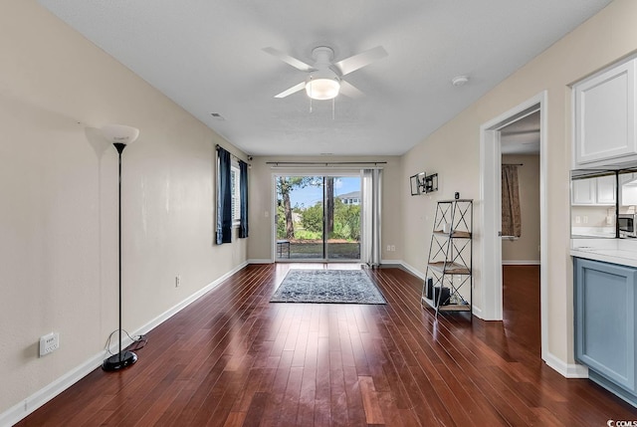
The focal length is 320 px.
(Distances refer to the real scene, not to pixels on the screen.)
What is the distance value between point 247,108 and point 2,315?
292 cm

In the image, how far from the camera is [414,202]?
20.0 feet

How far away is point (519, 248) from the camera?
6844mm

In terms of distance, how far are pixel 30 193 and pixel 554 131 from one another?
354 centimetres

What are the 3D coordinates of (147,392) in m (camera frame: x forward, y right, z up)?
(2.06, -1.11, -1.17)

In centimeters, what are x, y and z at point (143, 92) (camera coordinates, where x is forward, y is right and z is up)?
(300, -166, 116)

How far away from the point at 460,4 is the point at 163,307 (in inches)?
145

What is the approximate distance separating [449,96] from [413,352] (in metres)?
2.62

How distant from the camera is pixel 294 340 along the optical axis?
2.87 metres

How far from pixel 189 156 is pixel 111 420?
9.81ft

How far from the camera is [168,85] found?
10.2 ft

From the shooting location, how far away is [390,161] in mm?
7070

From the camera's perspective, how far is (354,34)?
2.20m

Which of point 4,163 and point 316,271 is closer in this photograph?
point 4,163

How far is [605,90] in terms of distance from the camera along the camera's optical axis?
201cm

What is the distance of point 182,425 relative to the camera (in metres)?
1.74

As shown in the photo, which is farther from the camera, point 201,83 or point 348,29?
point 201,83

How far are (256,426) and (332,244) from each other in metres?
5.65

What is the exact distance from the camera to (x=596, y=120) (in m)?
2.07

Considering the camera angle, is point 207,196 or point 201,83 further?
point 207,196

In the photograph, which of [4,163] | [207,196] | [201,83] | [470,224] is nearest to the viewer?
[4,163]

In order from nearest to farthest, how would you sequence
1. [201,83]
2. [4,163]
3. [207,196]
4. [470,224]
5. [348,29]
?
[4,163]
[348,29]
[201,83]
[470,224]
[207,196]

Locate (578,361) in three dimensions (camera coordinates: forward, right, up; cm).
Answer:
(221, 182, -104)
